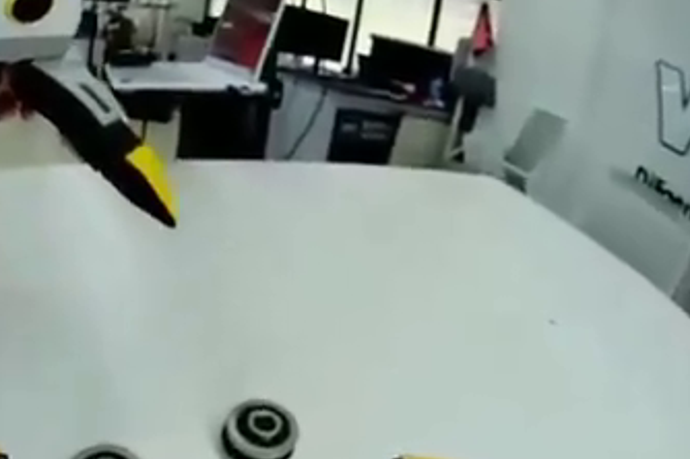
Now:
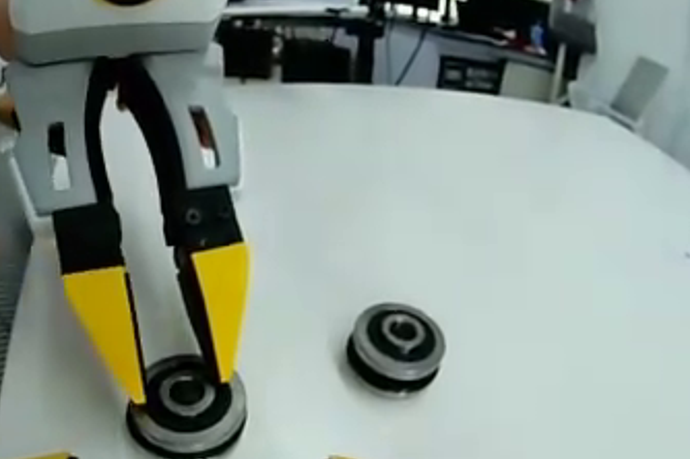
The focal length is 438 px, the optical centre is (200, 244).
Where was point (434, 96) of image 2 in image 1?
[324, 169]
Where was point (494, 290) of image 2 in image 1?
[351, 376]
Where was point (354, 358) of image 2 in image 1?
[226, 442]
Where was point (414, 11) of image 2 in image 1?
[316, 62]
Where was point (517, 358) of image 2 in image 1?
[365, 435]
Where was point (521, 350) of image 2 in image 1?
[370, 428]
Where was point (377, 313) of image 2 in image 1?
[244, 409]
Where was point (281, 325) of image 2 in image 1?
[171, 414]
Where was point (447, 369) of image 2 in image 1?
[304, 446]
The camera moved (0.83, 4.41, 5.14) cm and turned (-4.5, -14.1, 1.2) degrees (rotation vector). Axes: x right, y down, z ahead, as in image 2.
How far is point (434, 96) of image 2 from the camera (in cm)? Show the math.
Match in image 1: (324, 169)
Lens distortion: too large to triangulate
Depth by eye ≈ 57.5 cm
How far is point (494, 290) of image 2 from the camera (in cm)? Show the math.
Match in image 1: (351, 376)
Lens distortion: too large to triangulate
Depth by eye ≈ 21.4 cm
